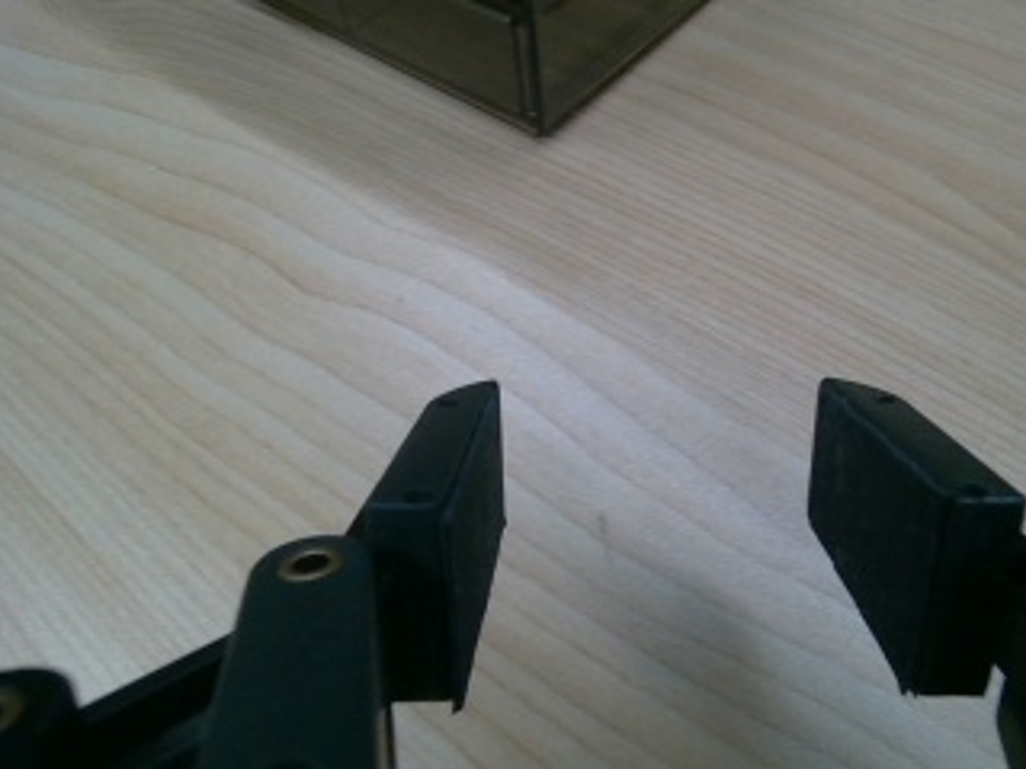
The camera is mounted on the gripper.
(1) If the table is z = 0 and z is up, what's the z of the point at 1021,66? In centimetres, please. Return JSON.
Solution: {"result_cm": 0.0}
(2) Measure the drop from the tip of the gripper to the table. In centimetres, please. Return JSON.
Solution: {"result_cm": 3.6}
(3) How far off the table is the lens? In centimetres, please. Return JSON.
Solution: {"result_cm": 13.6}
